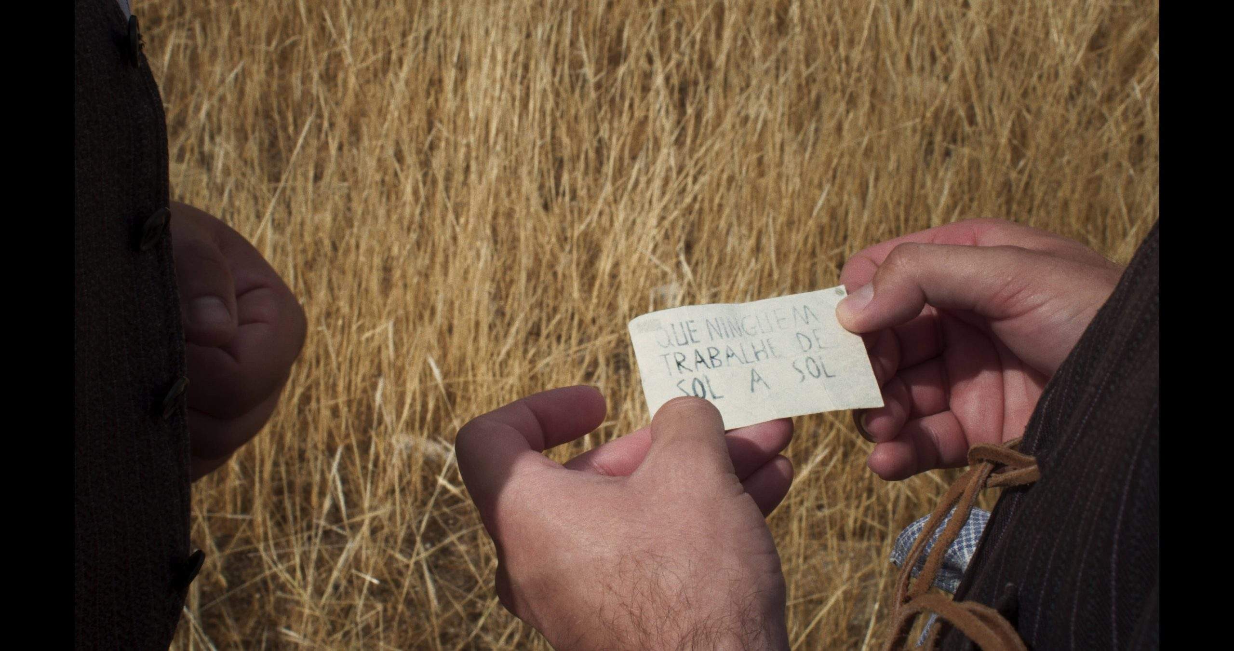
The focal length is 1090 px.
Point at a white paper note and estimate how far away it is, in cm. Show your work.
Pixel: (756, 359)
Opposite edges: (635, 351), (869, 363)
Apparent span = sqrt((869 - 635)^2 + (363 - 351)^2) = 234 px
Physical span: about 8.5 cm
Depth = focal length * physical span / apparent span = 1090 * 8.5 / 234 = 39.6 cm
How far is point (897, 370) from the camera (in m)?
0.443
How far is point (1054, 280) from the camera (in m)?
0.384
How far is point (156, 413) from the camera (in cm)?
32.6
